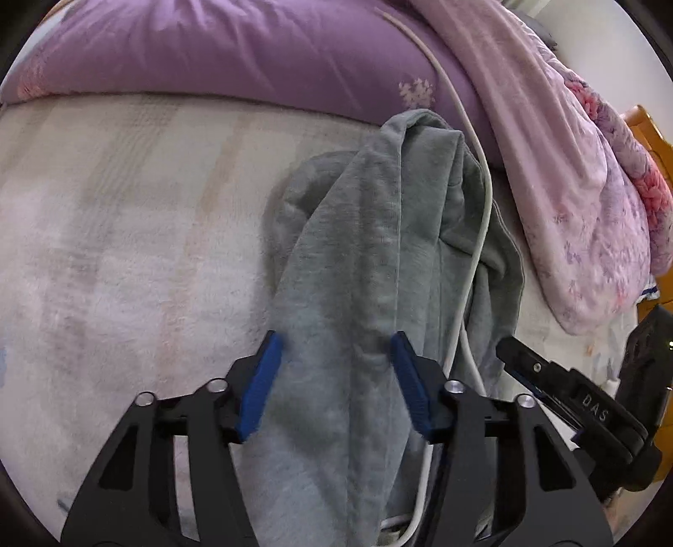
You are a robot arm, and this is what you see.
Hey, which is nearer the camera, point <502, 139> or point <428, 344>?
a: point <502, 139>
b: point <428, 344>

b

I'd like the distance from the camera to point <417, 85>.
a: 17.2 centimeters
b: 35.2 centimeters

a

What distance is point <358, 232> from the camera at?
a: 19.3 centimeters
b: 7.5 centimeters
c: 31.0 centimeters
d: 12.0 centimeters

d

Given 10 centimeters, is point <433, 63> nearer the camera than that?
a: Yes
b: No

b

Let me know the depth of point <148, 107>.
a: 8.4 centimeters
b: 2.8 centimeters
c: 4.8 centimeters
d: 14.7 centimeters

d

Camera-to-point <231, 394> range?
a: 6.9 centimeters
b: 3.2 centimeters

a

